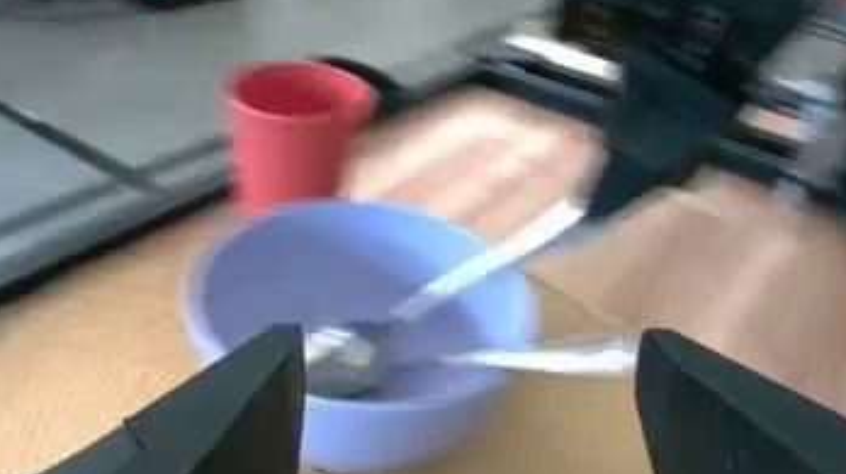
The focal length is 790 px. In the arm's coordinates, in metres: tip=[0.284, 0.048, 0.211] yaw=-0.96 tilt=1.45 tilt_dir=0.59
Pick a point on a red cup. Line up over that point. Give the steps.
Red cup: at (280, 176)
Where the gripper would land: below the image
Gap right in the image ≈ -0.066 m
Gap up in the image ≈ 0.323 m
Image right, in the arm's axes = (cos(yaw), sin(yaw)) = (cos(-0.96), sin(-0.96)) = (0.574, -0.819)
Image up, in the arm's axes = (-sin(yaw), cos(yaw)) = (0.819, 0.574)
Move = gap right × image right + gap up × image up = -0.066 × (0.574, -0.819) + 0.323 × (0.819, 0.574) = (0.227, 0.239) m
New position = tip + move = (0.284, 0.048) + (0.227, 0.239) = (0.511, 0.287) m
Distance to move = √(0.227² + 0.239²) = 0.330 m
Already lined up (within 0.02 m)? 0.330 ≥ 0.02, so no
